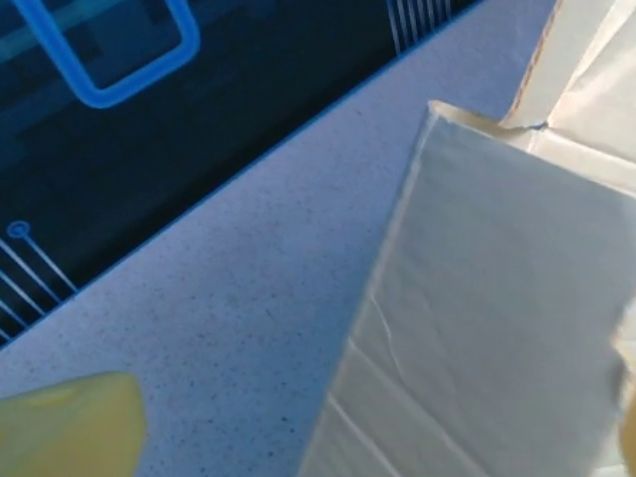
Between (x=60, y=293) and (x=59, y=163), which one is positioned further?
(x=60, y=293)

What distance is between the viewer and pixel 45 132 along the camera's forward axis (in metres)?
0.519

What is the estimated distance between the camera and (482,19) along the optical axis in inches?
29.72

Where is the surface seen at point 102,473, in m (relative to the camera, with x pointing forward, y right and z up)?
(0.088, -0.032, -0.035)

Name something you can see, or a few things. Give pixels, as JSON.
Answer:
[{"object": "paper box", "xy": [486, 329]}]

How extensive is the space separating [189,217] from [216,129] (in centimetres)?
10.4

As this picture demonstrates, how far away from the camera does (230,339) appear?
0.506m

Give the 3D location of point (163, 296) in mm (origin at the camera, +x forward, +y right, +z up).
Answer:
(559, -148, -55)

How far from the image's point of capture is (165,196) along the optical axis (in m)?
0.632

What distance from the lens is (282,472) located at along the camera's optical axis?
1.372ft

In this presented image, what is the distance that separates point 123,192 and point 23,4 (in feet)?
0.659

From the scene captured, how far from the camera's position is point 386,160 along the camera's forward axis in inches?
23.97

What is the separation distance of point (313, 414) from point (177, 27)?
385 mm

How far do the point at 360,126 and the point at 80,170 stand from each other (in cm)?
30.7

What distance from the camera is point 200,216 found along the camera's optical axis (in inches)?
24.54

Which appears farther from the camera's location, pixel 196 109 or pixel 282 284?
pixel 196 109

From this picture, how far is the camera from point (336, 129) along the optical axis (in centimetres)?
66.8
